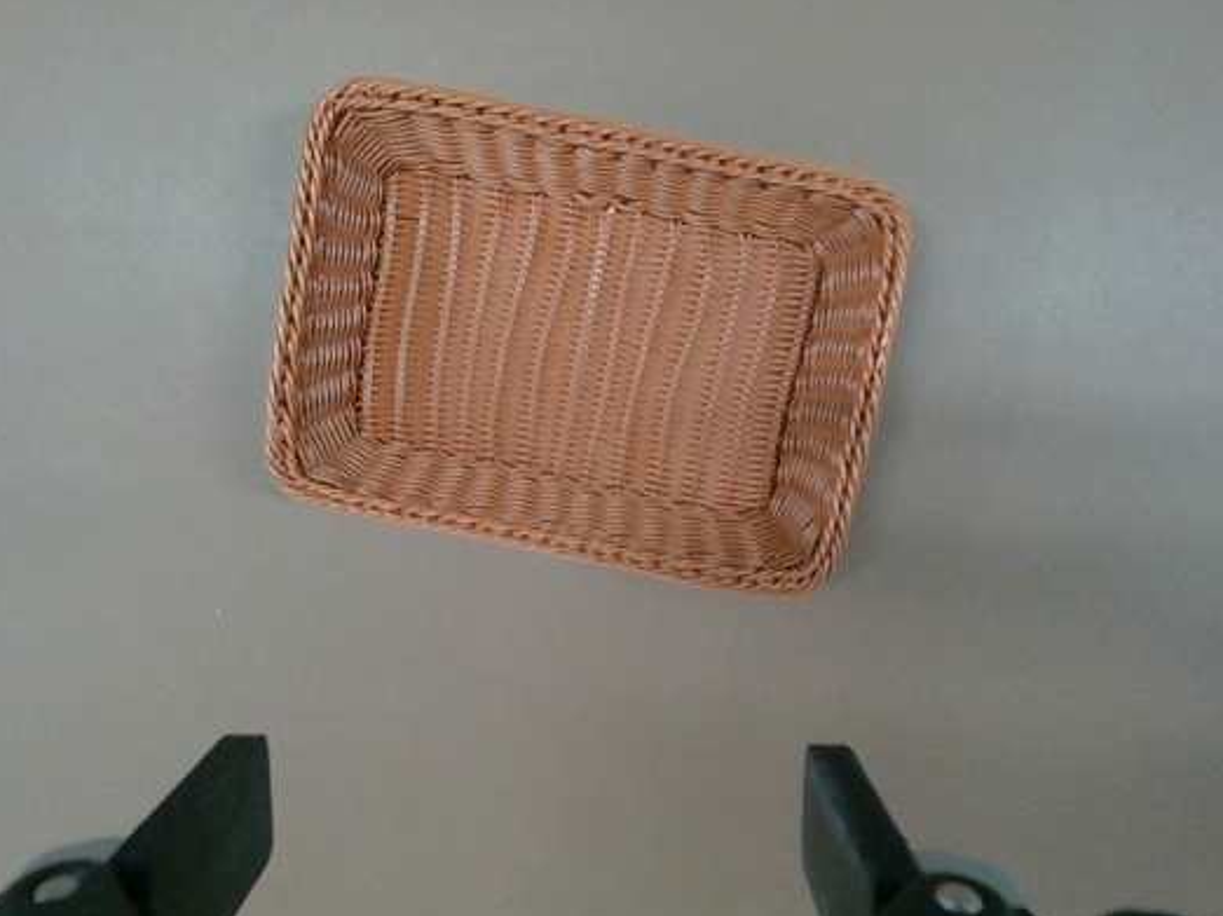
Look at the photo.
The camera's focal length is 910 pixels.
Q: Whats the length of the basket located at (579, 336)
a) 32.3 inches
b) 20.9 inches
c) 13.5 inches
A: c) 13.5 inches
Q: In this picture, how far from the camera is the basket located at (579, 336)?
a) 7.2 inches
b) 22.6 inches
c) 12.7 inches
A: b) 22.6 inches
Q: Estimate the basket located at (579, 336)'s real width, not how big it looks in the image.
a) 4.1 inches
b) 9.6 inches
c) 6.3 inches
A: b) 9.6 inches
